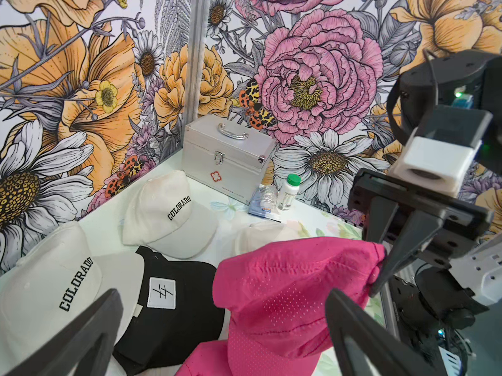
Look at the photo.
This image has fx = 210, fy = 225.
The axial distance from the jaws to the patch cap at (172,312) is 166 mm.
The left/right displacement of the patch cap at (172,312) relative to the tool tip is 91 mm to the left.
